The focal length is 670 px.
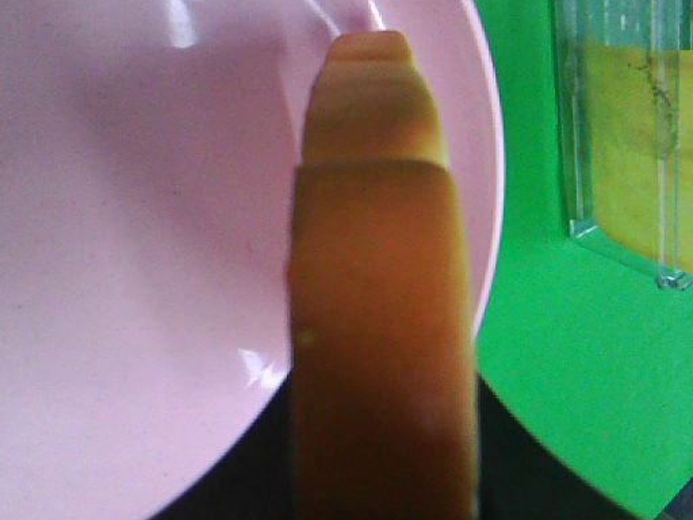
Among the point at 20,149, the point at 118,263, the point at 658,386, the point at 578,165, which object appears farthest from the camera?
the point at 658,386

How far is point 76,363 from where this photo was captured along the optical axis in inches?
6.45

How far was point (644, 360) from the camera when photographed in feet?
1.182

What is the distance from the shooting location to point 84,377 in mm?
166

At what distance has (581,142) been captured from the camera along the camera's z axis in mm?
259

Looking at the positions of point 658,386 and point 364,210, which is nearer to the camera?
point 364,210

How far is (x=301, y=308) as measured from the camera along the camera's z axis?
0.212 feet

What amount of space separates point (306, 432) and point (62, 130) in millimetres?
110

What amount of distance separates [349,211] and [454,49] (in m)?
0.132

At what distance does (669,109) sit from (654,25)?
0.028 m

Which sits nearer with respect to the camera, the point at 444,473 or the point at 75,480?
the point at 444,473

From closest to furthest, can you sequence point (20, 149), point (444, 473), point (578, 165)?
point (444, 473) < point (20, 149) < point (578, 165)

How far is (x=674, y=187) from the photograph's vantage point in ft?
0.744

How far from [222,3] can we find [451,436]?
0.423ft

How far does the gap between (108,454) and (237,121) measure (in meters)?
0.089

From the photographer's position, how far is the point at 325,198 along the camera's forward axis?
0.221 ft

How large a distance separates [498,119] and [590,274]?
0.458ft

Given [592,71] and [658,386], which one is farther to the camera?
[658,386]

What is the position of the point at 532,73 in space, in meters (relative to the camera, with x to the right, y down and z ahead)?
(0.069, -0.069, 0.244)

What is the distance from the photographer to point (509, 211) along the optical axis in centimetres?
25.7

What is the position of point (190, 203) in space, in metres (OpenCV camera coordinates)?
(-0.039, -0.014, 0.169)

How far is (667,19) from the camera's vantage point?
0.675ft

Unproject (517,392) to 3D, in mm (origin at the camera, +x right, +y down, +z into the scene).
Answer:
(75, 58, 294)
